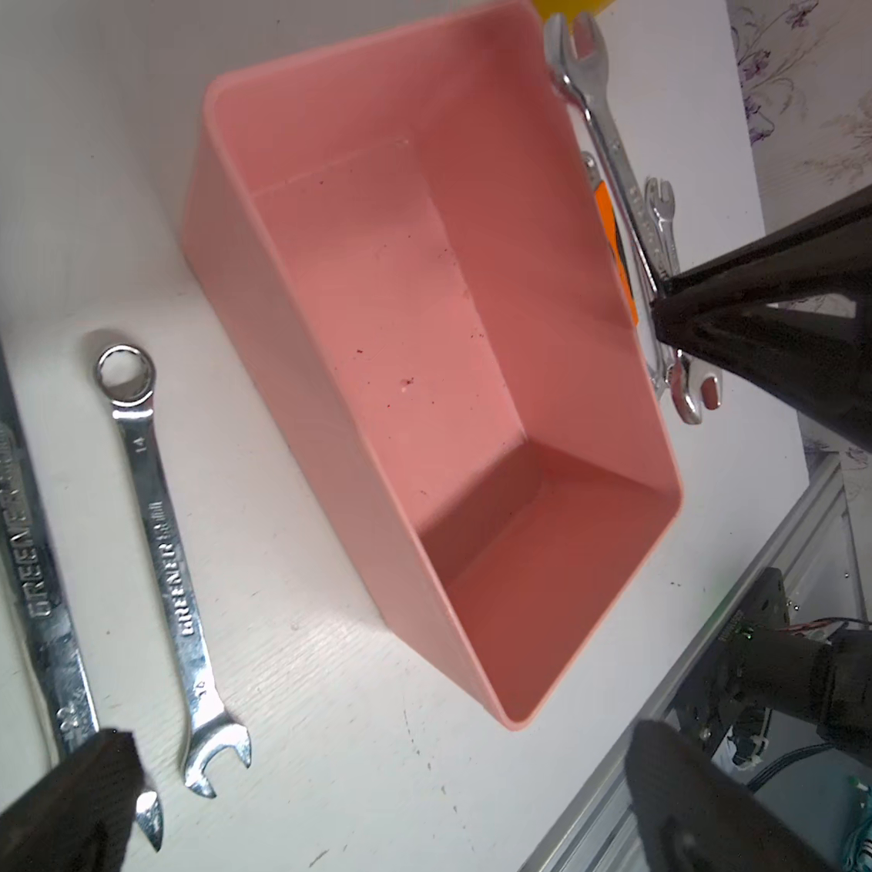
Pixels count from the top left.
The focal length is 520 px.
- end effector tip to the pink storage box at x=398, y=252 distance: 9.1 in
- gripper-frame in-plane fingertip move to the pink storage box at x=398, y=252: 0.2 in to the right / 2.2 in up
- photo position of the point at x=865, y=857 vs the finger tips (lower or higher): lower
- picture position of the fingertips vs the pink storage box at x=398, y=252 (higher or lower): lower
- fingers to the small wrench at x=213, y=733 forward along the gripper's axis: 3.2 in
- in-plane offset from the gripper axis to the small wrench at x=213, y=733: 2.9 in to the left / 4.2 in down
